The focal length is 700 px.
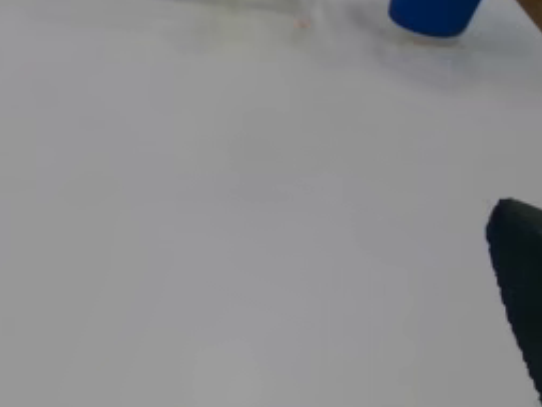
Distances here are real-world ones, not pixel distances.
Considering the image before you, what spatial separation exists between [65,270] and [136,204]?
5.8 centimetres

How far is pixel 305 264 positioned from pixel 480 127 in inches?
7.37

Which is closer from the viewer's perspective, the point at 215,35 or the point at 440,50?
the point at 215,35

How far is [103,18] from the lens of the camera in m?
0.49

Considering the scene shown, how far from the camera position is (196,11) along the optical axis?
518 millimetres

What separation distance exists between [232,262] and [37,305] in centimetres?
9.2

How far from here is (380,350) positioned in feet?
0.99

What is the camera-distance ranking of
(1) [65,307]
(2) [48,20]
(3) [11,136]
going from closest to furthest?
(1) [65,307] < (3) [11,136] < (2) [48,20]

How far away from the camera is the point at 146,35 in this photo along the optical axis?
0.48m

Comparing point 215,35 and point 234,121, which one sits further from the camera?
point 215,35

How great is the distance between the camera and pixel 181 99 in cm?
42.6

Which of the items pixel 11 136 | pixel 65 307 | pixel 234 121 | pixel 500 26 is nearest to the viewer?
pixel 65 307

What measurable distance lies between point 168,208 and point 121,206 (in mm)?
24

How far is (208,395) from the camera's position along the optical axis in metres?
0.27

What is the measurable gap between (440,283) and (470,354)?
4.2cm

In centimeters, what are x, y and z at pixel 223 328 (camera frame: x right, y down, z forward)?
(-2.1, 5.3, 29.4)

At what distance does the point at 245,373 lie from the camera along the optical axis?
278 millimetres

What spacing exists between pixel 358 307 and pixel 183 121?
0.518 ft

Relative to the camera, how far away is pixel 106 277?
302 mm

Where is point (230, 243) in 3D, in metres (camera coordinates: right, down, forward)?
(-0.021, 0.019, 0.336)

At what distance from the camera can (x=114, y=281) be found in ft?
0.99

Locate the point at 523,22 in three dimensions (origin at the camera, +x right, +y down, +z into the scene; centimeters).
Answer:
(19.7, -14.2, 59.6)

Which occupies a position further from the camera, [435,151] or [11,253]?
[435,151]
